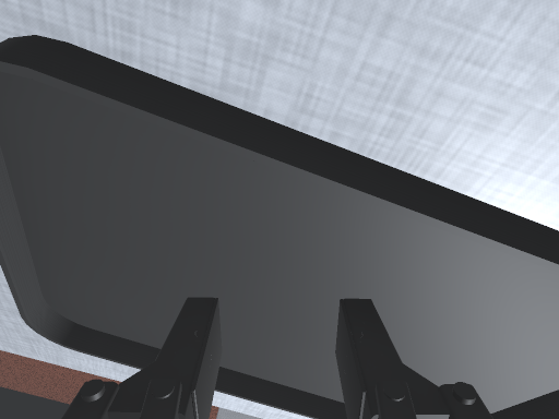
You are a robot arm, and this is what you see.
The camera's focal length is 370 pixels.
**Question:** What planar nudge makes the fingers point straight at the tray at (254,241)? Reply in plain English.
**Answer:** Correction is 9 mm left and 16 mm up.

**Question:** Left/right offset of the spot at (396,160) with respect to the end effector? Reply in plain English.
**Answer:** Close to 34 mm right.

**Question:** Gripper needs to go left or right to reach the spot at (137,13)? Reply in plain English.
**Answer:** Left.

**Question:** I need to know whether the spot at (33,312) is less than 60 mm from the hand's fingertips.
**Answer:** no

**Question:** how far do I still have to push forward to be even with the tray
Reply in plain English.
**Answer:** 27 mm or so.

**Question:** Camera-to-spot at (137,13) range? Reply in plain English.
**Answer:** The depth is 88 mm.

